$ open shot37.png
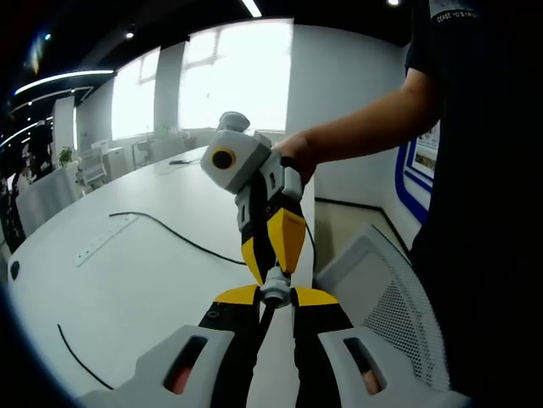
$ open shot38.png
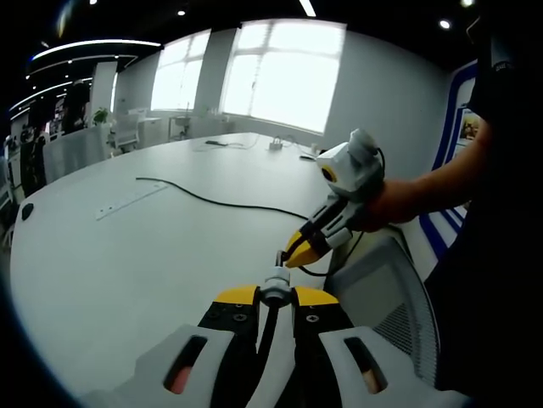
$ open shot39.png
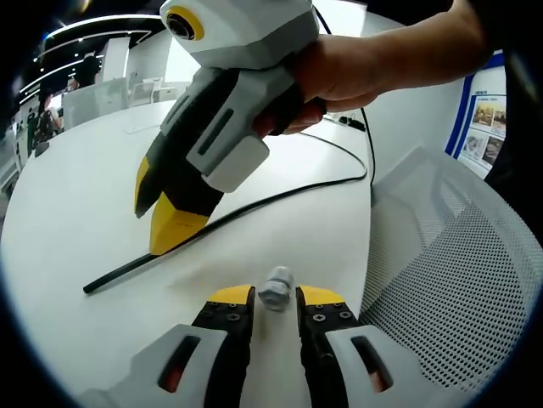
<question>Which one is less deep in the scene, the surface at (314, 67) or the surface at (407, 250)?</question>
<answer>surface at (314, 67)</answer>
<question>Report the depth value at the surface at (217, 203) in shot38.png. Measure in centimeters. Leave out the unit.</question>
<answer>53.8</answer>
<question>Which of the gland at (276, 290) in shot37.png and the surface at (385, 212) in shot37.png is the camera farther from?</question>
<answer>surface at (385, 212) in shot37.png</answer>
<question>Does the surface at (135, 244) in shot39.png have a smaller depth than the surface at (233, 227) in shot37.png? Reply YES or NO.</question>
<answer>YES.</answer>
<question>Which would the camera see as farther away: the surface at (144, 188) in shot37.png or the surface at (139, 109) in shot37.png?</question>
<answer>surface at (139, 109) in shot37.png</answer>
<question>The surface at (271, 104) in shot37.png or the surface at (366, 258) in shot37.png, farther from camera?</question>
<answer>surface at (271, 104) in shot37.png</answer>
